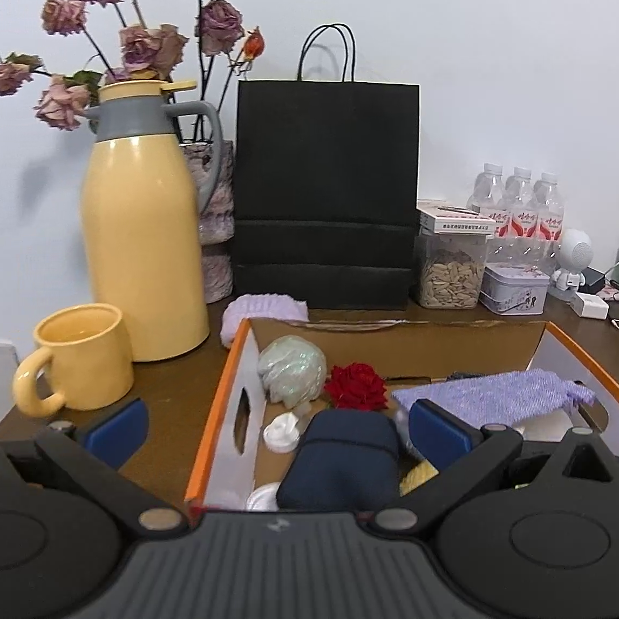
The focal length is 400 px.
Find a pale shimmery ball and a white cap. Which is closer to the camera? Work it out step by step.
Pale shimmery ball: at (291, 369), depth ~ 34.0 cm
White cap: at (282, 433), depth ~ 30.7 cm
Depths: 30.7 < 34.0
Closer: white cap
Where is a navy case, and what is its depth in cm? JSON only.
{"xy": [341, 460], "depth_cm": 24.3}
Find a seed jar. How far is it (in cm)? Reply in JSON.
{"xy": [452, 269], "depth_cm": 54.8}
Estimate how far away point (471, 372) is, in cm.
37.6
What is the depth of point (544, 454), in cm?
7.7
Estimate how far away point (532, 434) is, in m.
0.249
